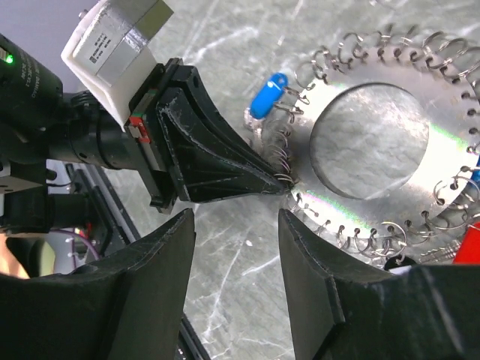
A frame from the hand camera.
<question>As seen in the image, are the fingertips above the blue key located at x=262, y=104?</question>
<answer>no</answer>
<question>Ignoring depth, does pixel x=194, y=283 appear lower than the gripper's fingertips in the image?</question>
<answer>yes</answer>
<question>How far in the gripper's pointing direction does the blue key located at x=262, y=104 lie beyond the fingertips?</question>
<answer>15.3 centimeters</answer>
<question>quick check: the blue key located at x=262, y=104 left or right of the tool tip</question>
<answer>right</answer>
